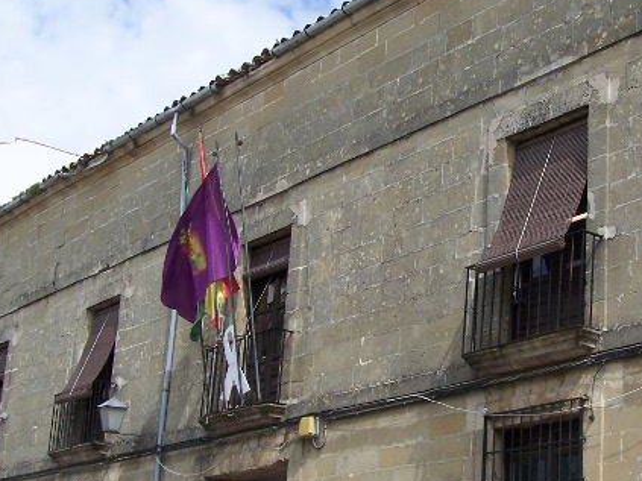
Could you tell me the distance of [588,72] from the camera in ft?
37.2

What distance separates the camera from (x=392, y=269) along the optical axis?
1292 cm

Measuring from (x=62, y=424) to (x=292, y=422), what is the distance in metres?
5.48

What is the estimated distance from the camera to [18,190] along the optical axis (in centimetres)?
3303

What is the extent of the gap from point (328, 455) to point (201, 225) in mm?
3128

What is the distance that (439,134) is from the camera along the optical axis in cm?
1283

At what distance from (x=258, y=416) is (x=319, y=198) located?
2.35 meters

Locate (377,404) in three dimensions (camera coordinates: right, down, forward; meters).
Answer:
(0.52, 1.52, 12.55)

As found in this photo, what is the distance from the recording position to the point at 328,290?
13.7 meters

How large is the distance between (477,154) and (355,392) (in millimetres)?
2562

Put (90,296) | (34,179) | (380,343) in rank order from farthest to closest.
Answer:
(34,179), (90,296), (380,343)

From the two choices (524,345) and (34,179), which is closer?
(524,345)

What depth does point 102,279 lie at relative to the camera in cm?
1817

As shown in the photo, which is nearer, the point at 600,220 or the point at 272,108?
the point at 600,220

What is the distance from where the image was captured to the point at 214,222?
14.5m

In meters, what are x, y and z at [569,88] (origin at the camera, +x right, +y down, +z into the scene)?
(2.12, -1.30, 11.48)

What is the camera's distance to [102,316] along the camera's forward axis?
18.3 meters

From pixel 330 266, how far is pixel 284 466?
208 cm

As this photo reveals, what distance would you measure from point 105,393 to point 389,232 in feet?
19.5

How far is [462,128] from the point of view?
12565 millimetres

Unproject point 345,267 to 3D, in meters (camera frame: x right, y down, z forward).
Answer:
(0.24, 0.27, 13.58)

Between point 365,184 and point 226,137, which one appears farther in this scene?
point 226,137

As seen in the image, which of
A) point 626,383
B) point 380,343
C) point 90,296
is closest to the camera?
point 626,383
